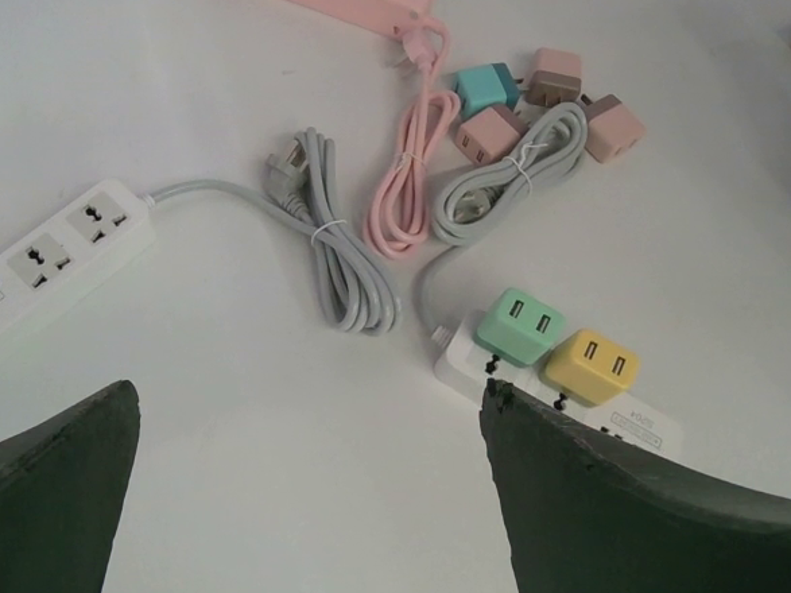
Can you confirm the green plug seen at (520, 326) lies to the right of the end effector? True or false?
True.
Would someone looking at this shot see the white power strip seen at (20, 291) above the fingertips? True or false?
True.
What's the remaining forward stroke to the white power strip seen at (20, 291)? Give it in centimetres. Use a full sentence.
For the fingertips to be even with the white power strip seen at (20, 291), the arm must advance 17.9 cm.
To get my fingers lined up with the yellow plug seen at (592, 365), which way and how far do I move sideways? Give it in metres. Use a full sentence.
Lining my fingers up with the yellow plug seen at (592, 365) takes a sideways move of 0.163 m right.
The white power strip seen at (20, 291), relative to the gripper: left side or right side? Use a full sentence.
From the hand's current position, the white power strip seen at (20, 291) is to the left.
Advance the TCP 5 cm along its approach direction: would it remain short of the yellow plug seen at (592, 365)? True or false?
True.
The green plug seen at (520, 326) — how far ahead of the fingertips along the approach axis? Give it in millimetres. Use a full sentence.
Counting only the direction the gripper points, the green plug seen at (520, 326) is ahead of the jaw tips by 134 mm.
